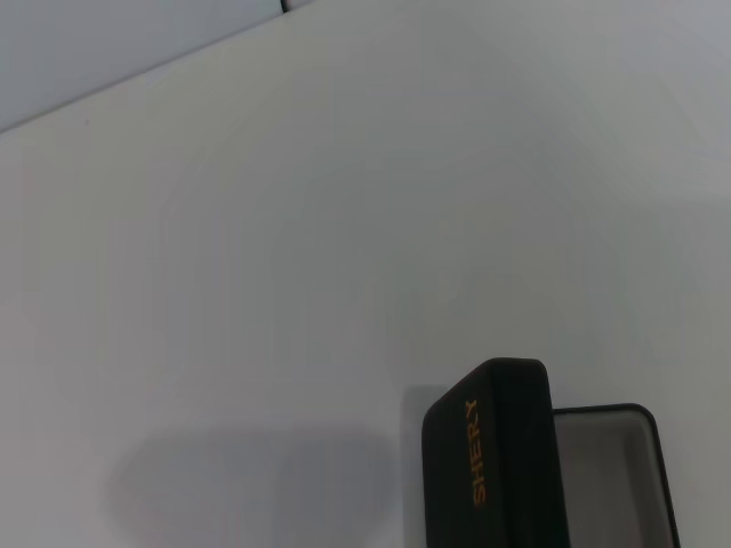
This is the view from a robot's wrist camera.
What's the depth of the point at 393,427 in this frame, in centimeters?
Estimated at 31.5 centimeters.

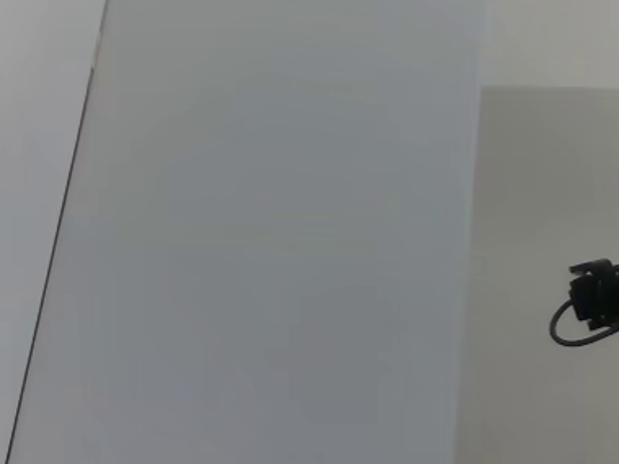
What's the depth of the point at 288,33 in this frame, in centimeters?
Estimated at 108.2 centimeters.

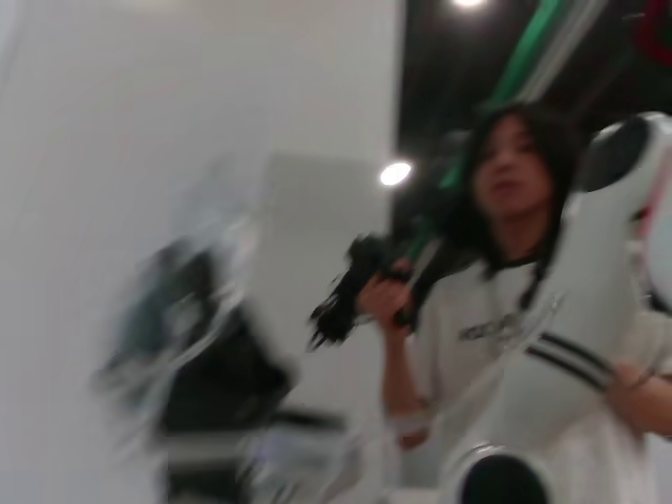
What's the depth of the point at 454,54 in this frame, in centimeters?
Estimated at 346.8 centimeters.

